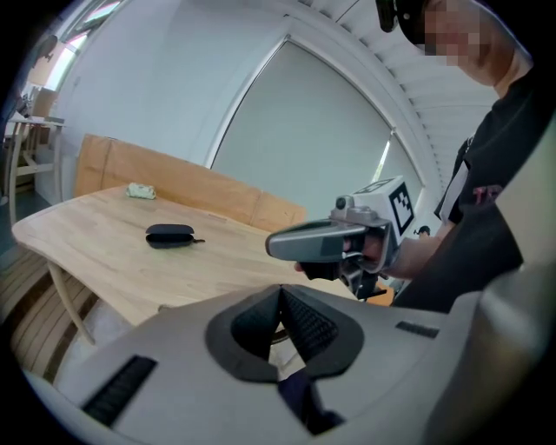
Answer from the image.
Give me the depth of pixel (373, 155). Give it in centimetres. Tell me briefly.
About 127.5 centimetres.
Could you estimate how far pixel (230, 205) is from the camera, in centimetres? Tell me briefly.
Its depth is about 84.7 centimetres.
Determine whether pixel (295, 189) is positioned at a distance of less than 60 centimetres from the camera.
nope
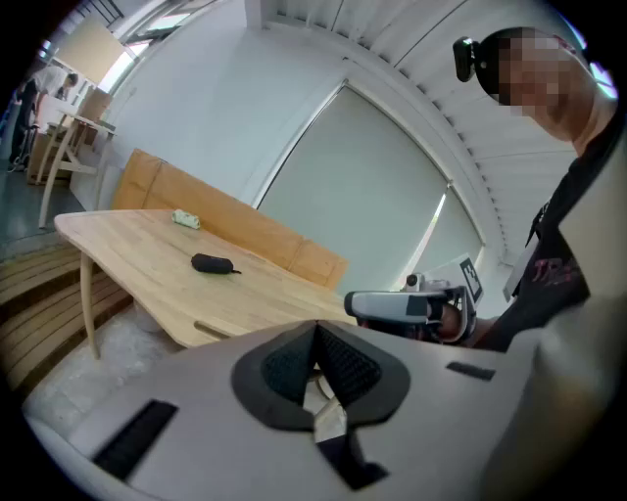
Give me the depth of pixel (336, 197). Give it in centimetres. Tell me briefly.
About 119.9 centimetres.
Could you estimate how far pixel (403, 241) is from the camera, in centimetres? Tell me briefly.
Its depth is about 141.4 centimetres.
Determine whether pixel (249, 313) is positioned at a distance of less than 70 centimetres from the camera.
yep
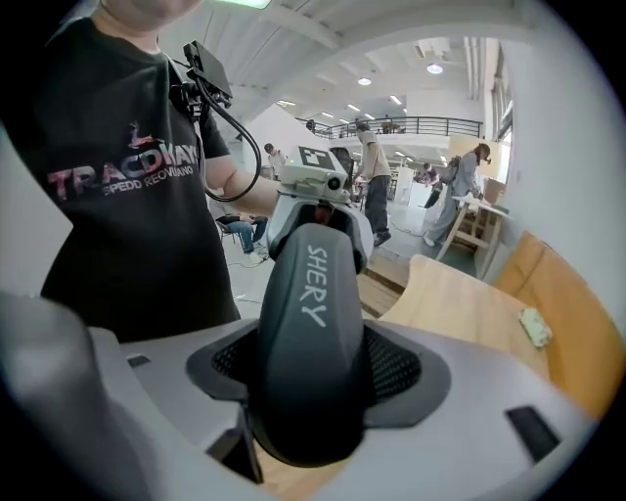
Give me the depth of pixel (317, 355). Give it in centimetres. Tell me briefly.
About 6.7 centimetres.
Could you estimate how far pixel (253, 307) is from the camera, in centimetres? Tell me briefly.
Its depth is about 126.6 centimetres.
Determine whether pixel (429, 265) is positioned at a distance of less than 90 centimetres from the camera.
yep
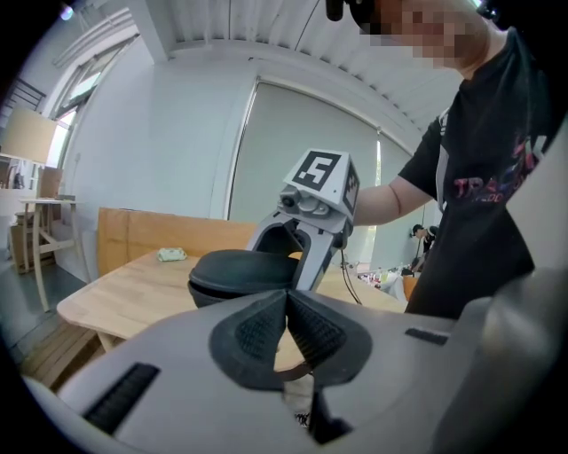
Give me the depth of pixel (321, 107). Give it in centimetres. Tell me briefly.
About 120.6 centimetres.
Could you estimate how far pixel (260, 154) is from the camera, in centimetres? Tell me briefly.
Its depth is about 110.5 centimetres.
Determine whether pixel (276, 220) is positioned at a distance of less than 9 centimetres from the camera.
nope
